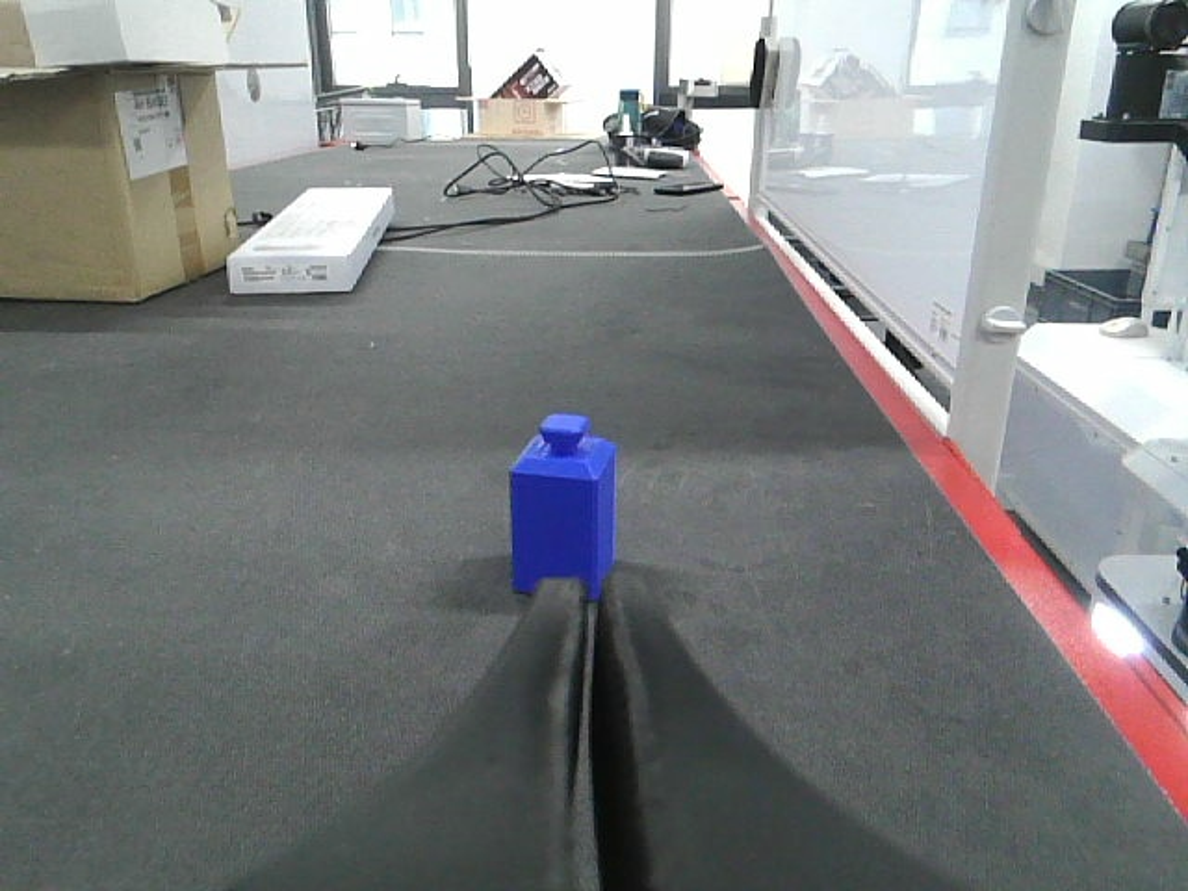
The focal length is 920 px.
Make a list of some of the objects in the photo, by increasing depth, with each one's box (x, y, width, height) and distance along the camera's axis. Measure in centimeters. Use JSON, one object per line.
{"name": "blue plastic bottle", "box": [510, 414, 106, 186], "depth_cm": 44.5}
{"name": "brown cardboard box", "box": [0, 71, 238, 232], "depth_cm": 100.7}
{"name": "white box", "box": [226, 187, 168, 106], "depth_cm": 115.4}
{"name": "black cable", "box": [381, 139, 245, 104], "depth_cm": 207.4}

